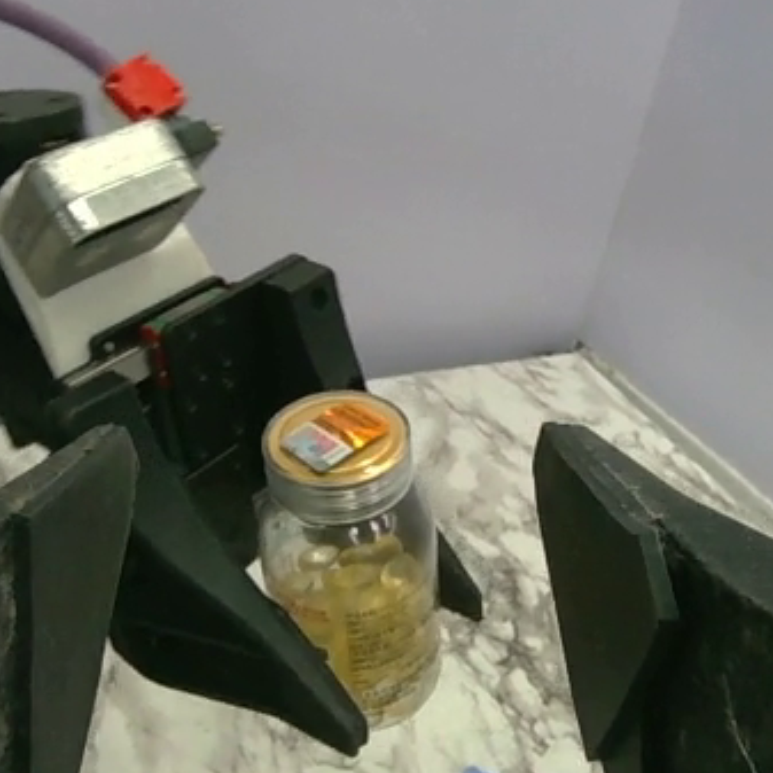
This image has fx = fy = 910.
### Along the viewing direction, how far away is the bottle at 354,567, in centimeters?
Approx. 23.2 cm.

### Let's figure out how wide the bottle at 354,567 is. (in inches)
Approx. 1.9 in.

